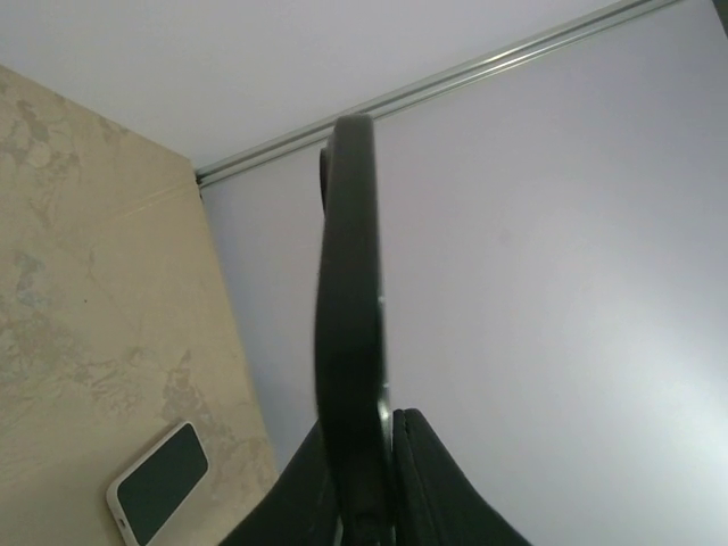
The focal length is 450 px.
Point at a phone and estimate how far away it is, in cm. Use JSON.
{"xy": [145, 495], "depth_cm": 46.3}
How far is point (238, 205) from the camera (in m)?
0.875
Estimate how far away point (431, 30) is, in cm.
65.5
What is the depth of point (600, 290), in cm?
74.9
